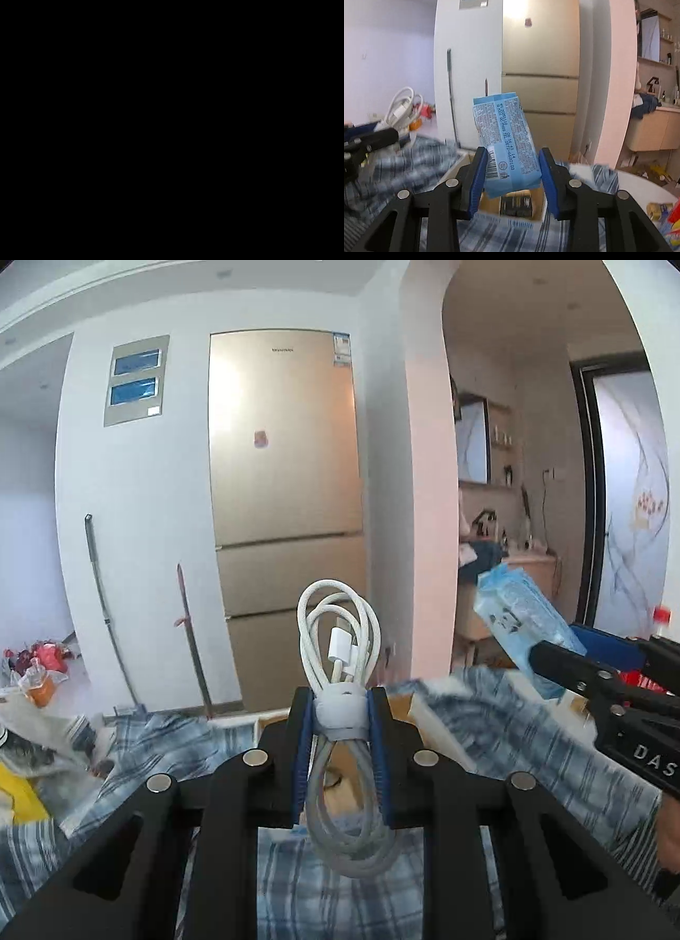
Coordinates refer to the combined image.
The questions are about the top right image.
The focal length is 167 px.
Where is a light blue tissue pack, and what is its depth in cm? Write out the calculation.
Pixel: (505, 136)
Opposite edges: (485, 147), (532, 140)
Size in the image = sqrt((532 - 485)**2 + (147 - 140)**2) = 48 px
Physical size ~ 3.4 cm
Depth = focal length * physical size / size in the image = 167 * 3.4 / 48 = 11.8 cm
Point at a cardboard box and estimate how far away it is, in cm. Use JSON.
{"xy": [512, 201], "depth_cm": 29.6}
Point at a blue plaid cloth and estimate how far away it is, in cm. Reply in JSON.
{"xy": [506, 248], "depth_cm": 22.2}
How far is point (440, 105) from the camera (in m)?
1.84
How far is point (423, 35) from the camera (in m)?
2.90
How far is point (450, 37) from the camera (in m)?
1.61
